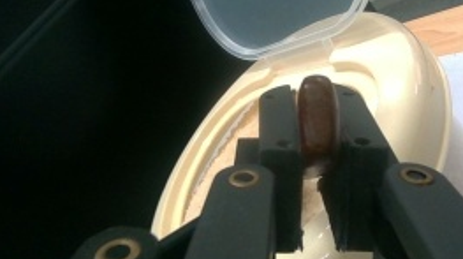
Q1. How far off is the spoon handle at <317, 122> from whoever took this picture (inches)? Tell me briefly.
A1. From where the picture was taken, the spoon handle at <317, 122> is about 3.4 in away.

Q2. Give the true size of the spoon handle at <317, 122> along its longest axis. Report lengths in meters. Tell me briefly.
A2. The actual length of the spoon handle at <317, 122> is close to 0.024 m.

